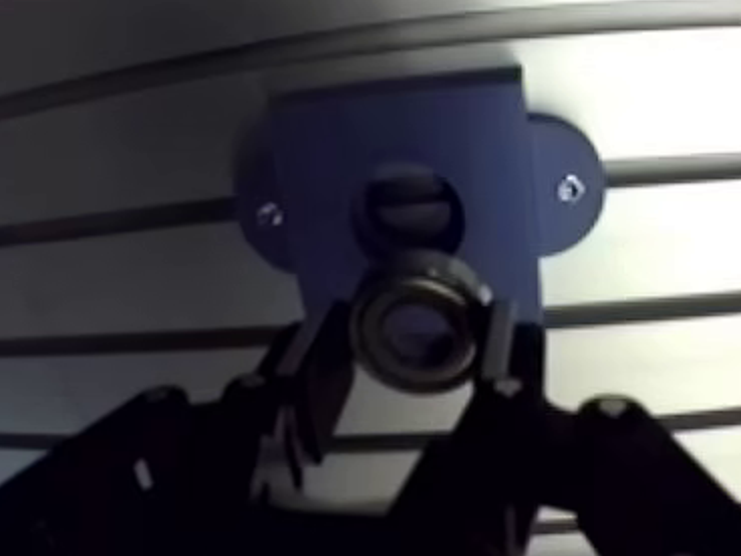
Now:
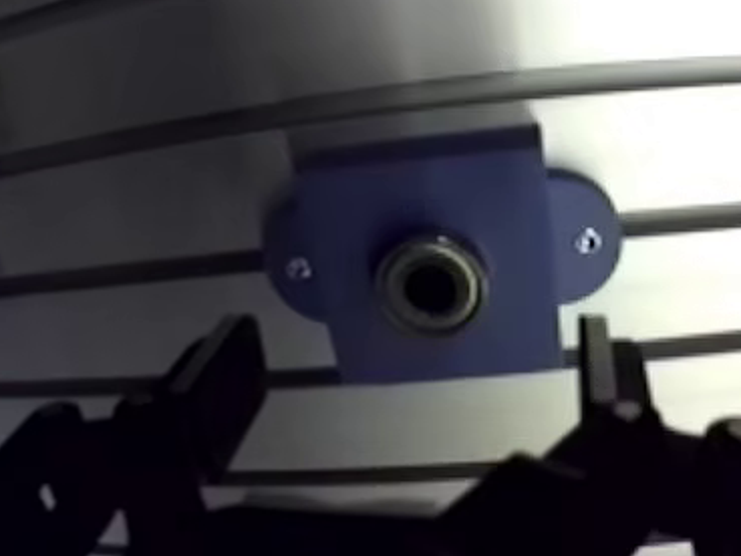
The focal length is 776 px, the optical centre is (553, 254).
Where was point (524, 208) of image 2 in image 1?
[500, 147]
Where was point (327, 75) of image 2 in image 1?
[303, 15]
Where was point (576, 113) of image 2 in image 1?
[558, 55]
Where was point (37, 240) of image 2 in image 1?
[7, 192]
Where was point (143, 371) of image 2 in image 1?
[110, 330]
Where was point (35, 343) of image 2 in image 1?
[2, 301]
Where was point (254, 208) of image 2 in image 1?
[226, 154]
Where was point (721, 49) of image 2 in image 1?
out of view
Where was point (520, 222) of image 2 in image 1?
[496, 162]
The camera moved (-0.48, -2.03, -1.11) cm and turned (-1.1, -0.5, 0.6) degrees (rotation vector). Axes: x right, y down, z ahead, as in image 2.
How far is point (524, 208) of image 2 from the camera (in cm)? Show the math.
Match in image 1: (500, 147)
Lens distortion: small
With the camera's turn undone = (500, 147) rotated by (1.1, 0.5, -0.6) degrees = (505, 132)
Disparity in y = 132 - 208 = -76 px
Pixels from centre = 132 - 254 = -122 px
Depth = (focal length * move down - pixels from centre * move ahead) / disparity = (776 * (-2.03) - (-122) * (-1.11)) / (-76) = (-1575.28 - 135.42) / (-76) = -1710.7 / (-76) = 22.5 cm
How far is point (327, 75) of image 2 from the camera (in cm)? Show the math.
Match in image 1: (303, 15)
Lens distortion: too large to triangulate
Depth by eye: about 22.9 cm
